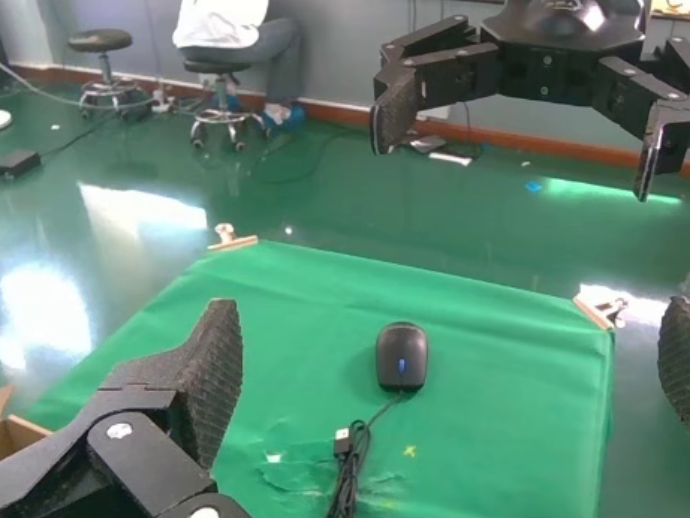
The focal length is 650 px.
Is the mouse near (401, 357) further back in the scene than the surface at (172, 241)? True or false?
False.
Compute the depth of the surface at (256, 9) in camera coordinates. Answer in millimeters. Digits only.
2963
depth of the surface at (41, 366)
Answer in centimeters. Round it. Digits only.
188
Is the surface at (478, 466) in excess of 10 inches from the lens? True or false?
True.
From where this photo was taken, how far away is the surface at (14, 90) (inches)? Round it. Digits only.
157
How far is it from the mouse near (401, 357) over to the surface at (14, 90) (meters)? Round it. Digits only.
3.96
